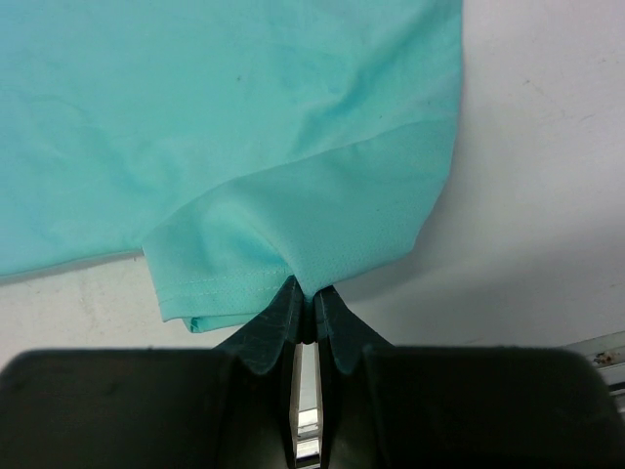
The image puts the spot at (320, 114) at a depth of 230 millimeters.
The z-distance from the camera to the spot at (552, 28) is 212 millimeters.
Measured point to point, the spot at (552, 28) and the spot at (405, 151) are 109 millimeters apart.
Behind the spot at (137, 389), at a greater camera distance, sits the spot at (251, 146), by 206 millimeters.
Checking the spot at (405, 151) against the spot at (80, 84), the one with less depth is the spot at (405, 151).
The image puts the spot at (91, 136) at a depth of 258 millimeters.
